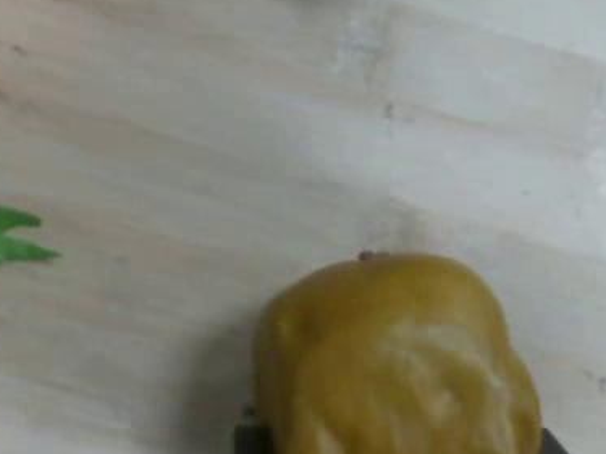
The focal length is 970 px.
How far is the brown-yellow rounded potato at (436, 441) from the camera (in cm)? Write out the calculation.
True size ≈ 4.3 cm
Endpoints: (275, 443), (540, 441)
Apparent size = √((540 − 275)² + (443 − 441)²) = 265 px
Depth = focal length × true size / apparent size = 970 × 4.3 / 265 = 15.7 cm
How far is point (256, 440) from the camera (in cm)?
17.3
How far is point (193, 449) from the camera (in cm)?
22.1
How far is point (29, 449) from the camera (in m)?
0.218
